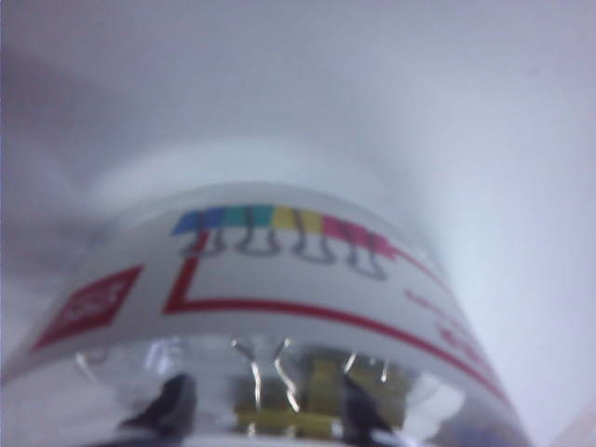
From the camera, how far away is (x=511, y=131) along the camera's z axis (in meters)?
0.083

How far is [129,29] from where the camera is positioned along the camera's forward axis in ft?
0.238

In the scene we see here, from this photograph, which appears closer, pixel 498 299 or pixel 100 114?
pixel 100 114

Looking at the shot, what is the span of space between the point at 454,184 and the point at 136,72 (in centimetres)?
6.5

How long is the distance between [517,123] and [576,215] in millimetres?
27

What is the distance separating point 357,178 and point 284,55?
0.091 feet

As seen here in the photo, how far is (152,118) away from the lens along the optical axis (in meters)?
0.080

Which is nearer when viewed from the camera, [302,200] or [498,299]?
[302,200]

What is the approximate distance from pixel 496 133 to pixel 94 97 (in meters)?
0.076

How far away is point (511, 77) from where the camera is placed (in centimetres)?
7.8

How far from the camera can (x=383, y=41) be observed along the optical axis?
7.4 centimetres

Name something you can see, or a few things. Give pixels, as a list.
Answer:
- box label (279, 270)

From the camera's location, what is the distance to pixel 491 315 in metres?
0.106

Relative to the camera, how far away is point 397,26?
0.239 feet

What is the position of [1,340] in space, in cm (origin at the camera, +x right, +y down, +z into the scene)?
(-7.9, 3.0, 11.0)

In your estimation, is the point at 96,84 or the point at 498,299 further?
the point at 498,299

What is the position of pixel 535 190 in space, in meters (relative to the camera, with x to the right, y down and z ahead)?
(0.048, -0.007, 0.089)

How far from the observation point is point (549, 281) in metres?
0.101
